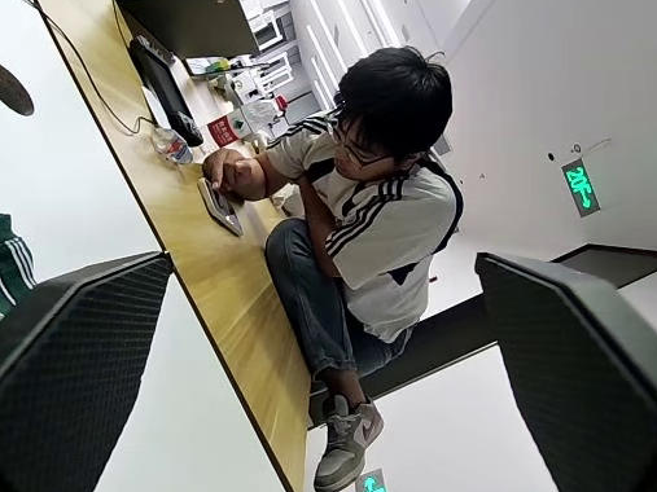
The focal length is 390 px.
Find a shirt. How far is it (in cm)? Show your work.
Location: (397, 220)
Edge pixels: (325, 242), (449, 177)
Apparent size = √((449 − 325)² + (242 − 177)²) = 140 px
Real size ≈ 30.1 cm
Depth = focal length × real size ÷ apparent size = 390 × 30.1 ÷ 140 = 83.8 cm
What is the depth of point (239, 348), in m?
0.539
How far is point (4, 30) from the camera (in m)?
0.359
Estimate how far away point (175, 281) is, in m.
0.452
